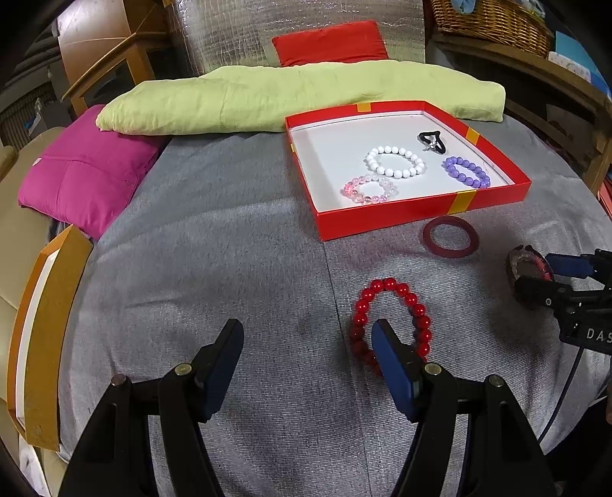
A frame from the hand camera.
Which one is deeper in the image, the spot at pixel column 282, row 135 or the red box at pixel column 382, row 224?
The spot at pixel column 282, row 135
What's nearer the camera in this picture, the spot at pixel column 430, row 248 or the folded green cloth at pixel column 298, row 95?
The spot at pixel column 430, row 248
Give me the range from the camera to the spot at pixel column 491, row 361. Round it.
Approximately 11 centimeters
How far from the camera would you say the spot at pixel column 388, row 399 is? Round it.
Approximately 12 centimeters
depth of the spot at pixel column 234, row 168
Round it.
Approximately 31 centimeters
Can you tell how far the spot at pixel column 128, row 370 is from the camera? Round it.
Approximately 15 centimeters
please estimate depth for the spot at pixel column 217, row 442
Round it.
Approximately 11 centimeters
